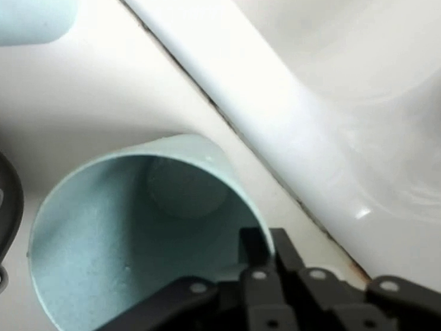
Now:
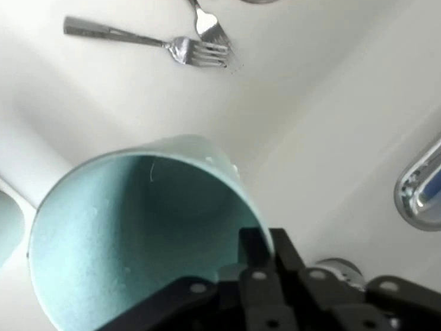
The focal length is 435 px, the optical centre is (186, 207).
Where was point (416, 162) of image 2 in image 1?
out of view
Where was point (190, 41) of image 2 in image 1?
out of view
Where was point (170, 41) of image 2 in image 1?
out of view
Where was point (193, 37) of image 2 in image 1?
out of view
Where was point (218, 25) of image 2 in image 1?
out of view
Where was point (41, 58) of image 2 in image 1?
out of view
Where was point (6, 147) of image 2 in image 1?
out of view
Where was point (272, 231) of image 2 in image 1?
on the gripper
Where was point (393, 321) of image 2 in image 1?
on the gripper
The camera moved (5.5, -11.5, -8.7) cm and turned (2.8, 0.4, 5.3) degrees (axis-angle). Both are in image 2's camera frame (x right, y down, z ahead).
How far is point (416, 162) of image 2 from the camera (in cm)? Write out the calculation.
Same point in image 1: out of view, so can't triangulate
Estimated depth ~ 32.6 cm
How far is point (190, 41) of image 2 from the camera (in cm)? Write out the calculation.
Same point in image 1: out of view, so can't triangulate
Estimated depth ~ 49.4 cm
